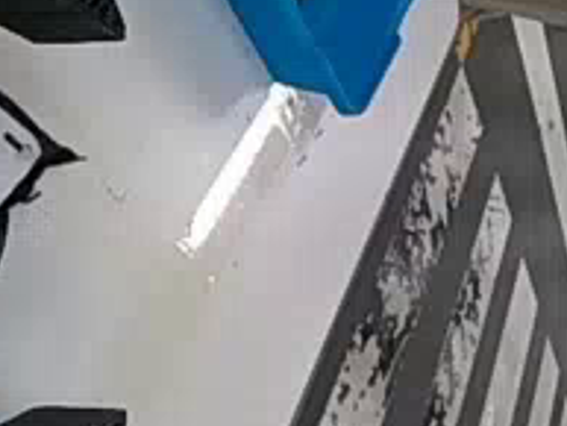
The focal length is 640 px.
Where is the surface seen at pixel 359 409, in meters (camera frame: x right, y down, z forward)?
(0.269, 0.685, 2.195)

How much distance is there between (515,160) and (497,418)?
1495 mm

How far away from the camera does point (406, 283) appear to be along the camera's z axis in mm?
2462

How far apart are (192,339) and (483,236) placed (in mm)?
2938

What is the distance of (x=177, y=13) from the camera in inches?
17.57

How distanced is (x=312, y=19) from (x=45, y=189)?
0.315 meters

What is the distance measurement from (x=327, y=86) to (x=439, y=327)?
2441 millimetres

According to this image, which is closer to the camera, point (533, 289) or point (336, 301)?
point (336, 301)

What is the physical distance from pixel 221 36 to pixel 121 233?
170 mm

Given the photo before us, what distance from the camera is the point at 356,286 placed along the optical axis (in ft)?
7.040

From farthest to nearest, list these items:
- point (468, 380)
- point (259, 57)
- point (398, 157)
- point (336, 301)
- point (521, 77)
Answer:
1. point (521, 77)
2. point (468, 380)
3. point (398, 157)
4. point (336, 301)
5. point (259, 57)

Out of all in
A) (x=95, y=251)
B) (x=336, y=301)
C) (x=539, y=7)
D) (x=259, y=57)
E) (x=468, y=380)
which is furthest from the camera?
(x=468, y=380)

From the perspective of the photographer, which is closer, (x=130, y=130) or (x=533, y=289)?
(x=130, y=130)

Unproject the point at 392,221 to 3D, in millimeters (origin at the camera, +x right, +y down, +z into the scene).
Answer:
(410, 33, 2356)

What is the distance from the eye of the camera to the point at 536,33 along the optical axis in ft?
13.039

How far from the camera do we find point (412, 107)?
29.81 inches

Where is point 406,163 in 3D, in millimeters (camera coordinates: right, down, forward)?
(482, -194, 2437)

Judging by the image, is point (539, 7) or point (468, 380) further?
point (468, 380)

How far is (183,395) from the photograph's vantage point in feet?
1.507

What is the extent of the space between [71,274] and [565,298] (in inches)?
198.07

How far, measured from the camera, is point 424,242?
8.510 ft

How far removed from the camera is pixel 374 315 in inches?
88.87

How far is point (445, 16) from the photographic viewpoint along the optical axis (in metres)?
0.832
